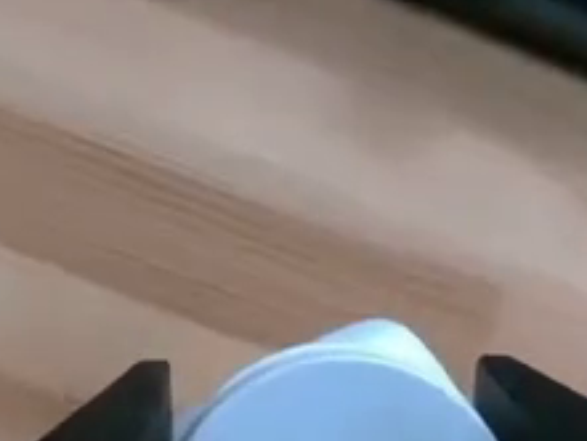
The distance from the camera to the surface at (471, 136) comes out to 22.9 centimetres.
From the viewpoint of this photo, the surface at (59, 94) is 21.1 centimetres away.
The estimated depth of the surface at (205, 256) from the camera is 21.2 centimetres.
